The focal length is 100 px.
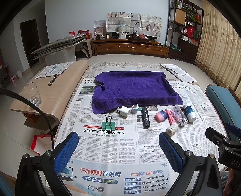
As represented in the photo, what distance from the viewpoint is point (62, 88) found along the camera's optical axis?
38.4cm

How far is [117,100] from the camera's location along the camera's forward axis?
1.117 ft

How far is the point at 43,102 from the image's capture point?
31.1cm

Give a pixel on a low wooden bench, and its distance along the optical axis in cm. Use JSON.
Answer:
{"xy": [58, 96], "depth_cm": 34.2}

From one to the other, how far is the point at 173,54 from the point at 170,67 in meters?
1.94

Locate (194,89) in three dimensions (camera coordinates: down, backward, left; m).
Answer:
(-0.060, -0.470, -0.460)

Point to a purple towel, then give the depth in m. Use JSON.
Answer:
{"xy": [133, 88], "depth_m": 0.435}

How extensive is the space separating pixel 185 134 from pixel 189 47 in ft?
9.21

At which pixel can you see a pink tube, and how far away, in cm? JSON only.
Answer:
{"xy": [170, 117], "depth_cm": 31.3}

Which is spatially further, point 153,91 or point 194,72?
point 194,72

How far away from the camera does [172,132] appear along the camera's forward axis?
0.25 meters

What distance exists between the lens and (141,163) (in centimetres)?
21.2

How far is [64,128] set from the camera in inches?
11.20

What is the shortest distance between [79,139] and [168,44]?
113.90 inches

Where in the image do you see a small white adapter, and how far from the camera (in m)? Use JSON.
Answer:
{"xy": [135, 108], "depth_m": 0.328}

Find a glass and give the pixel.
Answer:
(32,94)

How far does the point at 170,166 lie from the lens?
195mm

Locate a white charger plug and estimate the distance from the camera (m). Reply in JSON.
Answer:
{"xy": [124, 112], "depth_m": 0.313}

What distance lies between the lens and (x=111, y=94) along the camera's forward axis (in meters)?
0.40

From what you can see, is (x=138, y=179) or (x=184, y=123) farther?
(x=184, y=123)

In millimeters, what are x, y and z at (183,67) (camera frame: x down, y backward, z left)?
(-757, -1859, -1506)

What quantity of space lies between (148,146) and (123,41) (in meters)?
2.21

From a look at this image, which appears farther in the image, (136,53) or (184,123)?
(136,53)
